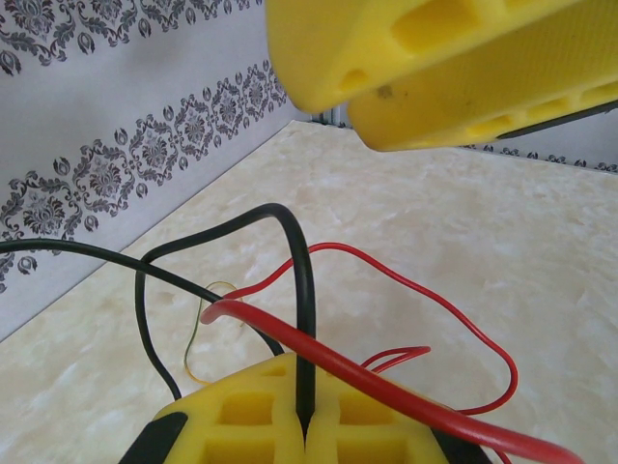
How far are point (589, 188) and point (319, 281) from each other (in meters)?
0.324

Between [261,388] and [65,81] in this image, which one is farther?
[65,81]

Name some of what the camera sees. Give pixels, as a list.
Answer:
- black strand (304, 291)

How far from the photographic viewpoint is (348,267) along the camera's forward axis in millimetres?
333

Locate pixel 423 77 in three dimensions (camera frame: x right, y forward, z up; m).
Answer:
(0.027, 0.086, 0.036)

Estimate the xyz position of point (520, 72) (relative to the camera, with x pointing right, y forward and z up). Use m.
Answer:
(0.043, 0.074, 0.032)

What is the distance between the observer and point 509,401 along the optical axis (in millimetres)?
233

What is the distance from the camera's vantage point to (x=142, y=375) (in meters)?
0.259

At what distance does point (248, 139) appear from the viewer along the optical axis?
0.506 m

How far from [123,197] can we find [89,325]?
12.1cm

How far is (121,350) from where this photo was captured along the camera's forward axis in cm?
27.7

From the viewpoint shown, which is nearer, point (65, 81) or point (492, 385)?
point (492, 385)

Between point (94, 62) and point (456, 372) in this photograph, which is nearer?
point (456, 372)

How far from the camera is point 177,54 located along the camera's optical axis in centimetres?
36.9

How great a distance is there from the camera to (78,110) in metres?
0.300

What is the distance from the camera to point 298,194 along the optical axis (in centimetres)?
42.9

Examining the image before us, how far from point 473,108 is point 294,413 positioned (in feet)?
0.231

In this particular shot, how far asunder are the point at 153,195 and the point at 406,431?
37.5 cm
